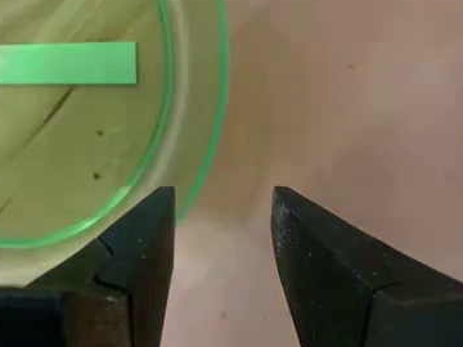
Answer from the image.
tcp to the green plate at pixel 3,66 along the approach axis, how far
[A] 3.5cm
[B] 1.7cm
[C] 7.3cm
A
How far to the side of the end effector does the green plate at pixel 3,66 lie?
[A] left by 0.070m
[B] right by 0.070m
A
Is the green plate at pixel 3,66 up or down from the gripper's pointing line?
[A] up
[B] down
A
